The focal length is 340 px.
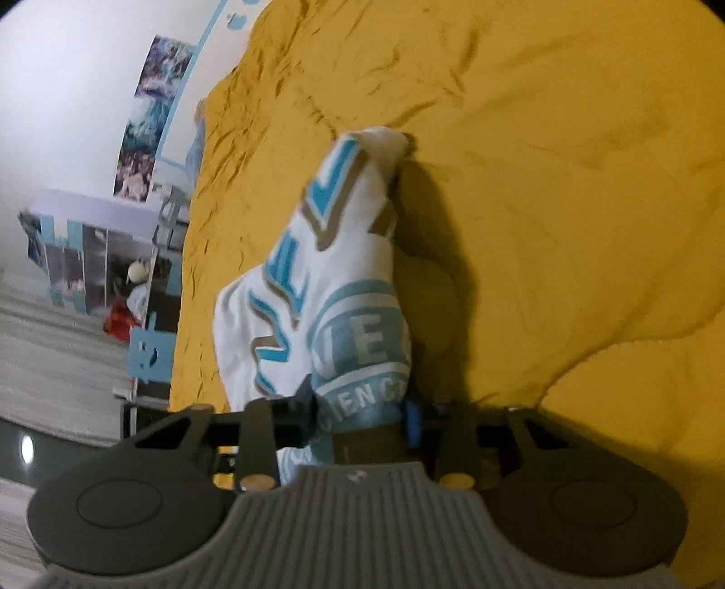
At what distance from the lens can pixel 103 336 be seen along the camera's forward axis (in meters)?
2.43

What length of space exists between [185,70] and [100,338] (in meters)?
2.36

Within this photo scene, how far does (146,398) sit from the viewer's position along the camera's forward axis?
212.7cm

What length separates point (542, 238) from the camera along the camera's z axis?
0.14m

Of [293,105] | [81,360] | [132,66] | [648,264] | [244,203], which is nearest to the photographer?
[648,264]

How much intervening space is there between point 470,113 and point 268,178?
0.53 meters

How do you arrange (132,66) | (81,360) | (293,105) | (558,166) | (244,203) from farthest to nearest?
1. (81,360)
2. (132,66)
3. (244,203)
4. (293,105)
5. (558,166)

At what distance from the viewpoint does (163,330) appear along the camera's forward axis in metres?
2.29

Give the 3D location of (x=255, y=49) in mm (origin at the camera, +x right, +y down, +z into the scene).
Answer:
(-442, -1084, 1081)

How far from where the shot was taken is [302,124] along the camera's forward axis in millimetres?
532

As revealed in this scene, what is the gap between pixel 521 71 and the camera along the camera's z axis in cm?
16.2

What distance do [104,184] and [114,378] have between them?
5.315 ft

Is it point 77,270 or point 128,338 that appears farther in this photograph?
point 128,338

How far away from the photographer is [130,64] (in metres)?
1.23

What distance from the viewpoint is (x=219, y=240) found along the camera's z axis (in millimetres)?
994

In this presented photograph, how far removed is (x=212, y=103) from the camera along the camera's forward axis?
1.30m

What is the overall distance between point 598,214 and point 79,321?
3479 millimetres

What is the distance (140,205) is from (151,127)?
65.8cm

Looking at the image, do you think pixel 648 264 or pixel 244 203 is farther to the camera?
pixel 244 203

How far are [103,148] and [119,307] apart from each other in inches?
59.02

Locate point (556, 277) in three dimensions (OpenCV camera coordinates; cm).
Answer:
(8.4, -1.2, 12.7)

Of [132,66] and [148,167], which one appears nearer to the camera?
[132,66]

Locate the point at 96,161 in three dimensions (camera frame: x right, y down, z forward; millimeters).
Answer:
(-1821, -998, 1654)
